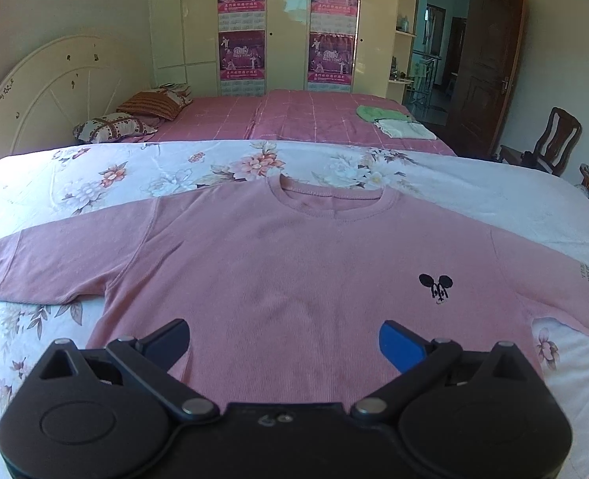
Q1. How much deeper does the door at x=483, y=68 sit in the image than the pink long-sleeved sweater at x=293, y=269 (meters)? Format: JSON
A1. {"estimate_m": 1.90}

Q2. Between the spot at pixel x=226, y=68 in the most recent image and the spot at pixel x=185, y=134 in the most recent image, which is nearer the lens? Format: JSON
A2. {"estimate": "spot at pixel x=185, y=134 in the most recent image"}

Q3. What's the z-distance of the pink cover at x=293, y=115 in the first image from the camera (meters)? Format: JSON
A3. {"estimate_m": 1.41}

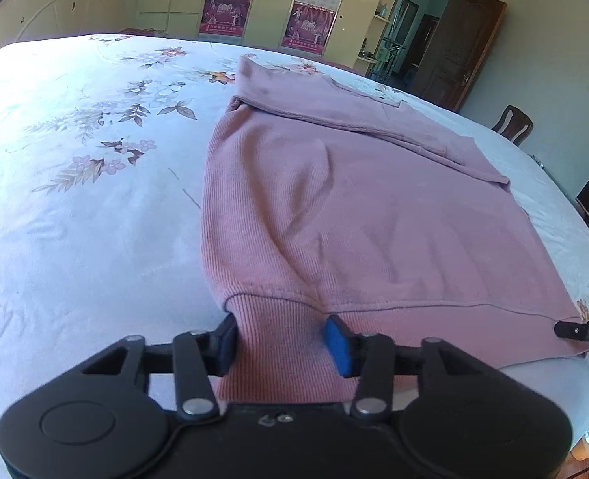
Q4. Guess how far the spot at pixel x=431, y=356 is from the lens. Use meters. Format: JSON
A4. {"estimate_m": 0.08}

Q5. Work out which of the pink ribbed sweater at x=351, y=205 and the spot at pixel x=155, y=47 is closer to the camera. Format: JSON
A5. {"estimate": "pink ribbed sweater at x=351, y=205"}

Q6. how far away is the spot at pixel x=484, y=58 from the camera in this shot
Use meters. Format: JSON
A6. {"estimate_m": 2.10}

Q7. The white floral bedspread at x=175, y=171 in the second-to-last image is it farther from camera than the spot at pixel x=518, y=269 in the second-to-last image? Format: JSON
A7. {"estimate": true}

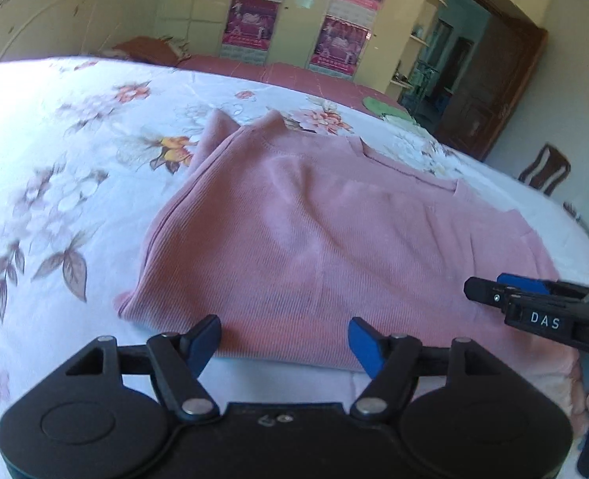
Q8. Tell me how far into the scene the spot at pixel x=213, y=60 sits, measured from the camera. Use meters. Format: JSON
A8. {"estimate_m": 1.58}

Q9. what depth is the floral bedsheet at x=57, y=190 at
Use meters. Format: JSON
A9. {"estimate_m": 0.18}

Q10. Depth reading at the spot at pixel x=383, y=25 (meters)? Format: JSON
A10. {"estimate_m": 1.87}

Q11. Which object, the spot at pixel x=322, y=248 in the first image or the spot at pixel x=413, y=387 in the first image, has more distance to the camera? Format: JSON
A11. {"estimate": "spot at pixel x=322, y=248 in the first image"}

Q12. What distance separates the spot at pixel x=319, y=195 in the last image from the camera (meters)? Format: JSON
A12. {"estimate_m": 0.26}

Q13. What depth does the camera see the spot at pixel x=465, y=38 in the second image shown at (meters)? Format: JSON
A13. {"estimate_m": 2.24}

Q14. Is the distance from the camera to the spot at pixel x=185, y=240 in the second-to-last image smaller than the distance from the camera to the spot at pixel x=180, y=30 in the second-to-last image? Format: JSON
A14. {"estimate": true}

